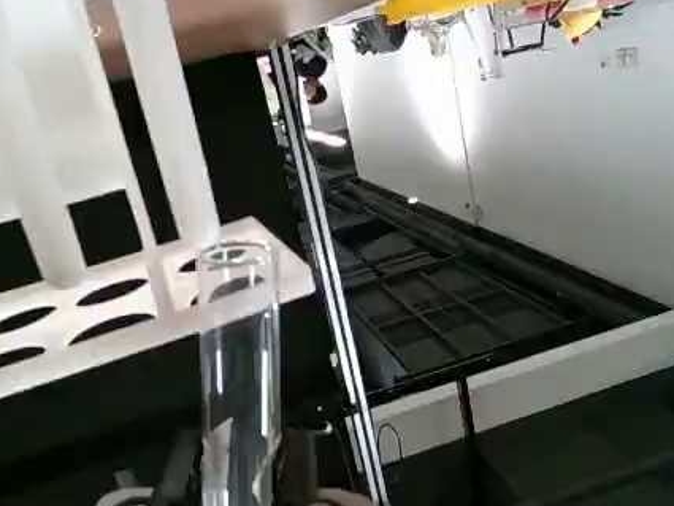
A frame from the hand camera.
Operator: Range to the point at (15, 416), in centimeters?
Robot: About 130.5 cm.
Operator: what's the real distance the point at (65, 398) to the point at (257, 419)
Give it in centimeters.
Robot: About 137.0 cm.
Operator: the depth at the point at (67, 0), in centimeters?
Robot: About 13.5 cm.
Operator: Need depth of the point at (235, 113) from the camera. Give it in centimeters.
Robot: About 128.5 cm.
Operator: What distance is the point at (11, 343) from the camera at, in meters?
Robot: About 0.152 m.
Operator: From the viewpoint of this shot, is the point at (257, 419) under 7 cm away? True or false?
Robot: False.
